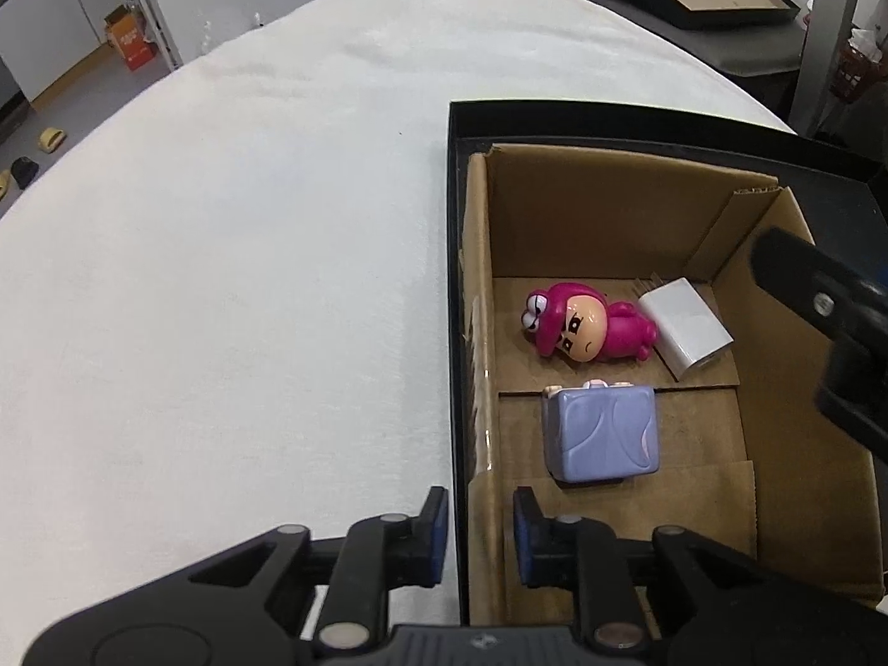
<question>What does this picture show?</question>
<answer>A black gripper is over the edge of an open cardboard box holding a pink figurine, a white plug-like block and a light purple object, next to a wide white surface.</answer>
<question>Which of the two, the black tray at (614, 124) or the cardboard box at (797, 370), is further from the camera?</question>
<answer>The black tray sits farther back.</answer>
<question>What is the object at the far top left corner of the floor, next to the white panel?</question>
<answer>An orange-red box</answer>
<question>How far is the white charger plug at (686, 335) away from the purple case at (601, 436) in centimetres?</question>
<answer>Looks like 7.9 centimetres.</answer>
